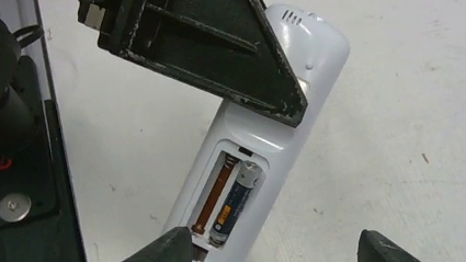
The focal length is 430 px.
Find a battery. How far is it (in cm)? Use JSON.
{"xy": [248, 175], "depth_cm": 20.4}
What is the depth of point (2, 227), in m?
0.39
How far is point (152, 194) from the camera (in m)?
0.42
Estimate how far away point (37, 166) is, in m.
0.42
